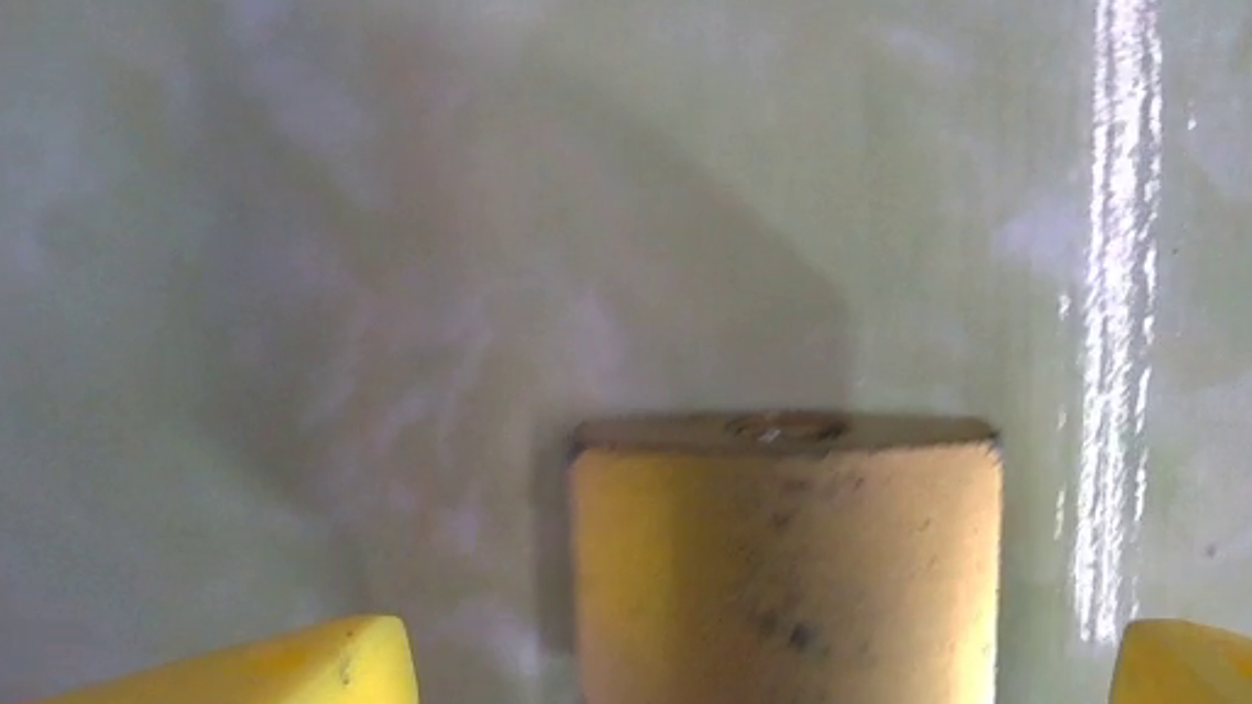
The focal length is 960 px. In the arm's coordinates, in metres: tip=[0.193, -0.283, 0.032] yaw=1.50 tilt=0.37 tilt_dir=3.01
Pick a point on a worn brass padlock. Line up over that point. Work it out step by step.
Worn brass padlock: at (791, 568)
Where the gripper would land: (761, 581)
Gap right in the image ≈ 0.003 m
Gap up in the image ≈ 0.001 m
Image right, in the arm's axes = (cos(yaw), sin(yaw)) = (cos(1.50), sin(1.50)) = (0.071, 0.997)
Image up, in the arm's axes = (-sin(yaw), cos(yaw)) = (-0.997, 0.071)
Move = gap right * image right + gap up * image up = 0.003 * (0.071, 0.997) + 0.001 * (-0.997, 0.071) = (-0.001, 0.003) m
Goal = tip + move = (0.193, -0.283) + (-0.001, 0.003) = (0.192, -0.280) m
Distance to move = sqrt((-0.001)^2 + 0.003^2) = 0.003 m
Lined up already (within 0.02 m)? 0.003 < 0.02, so yes
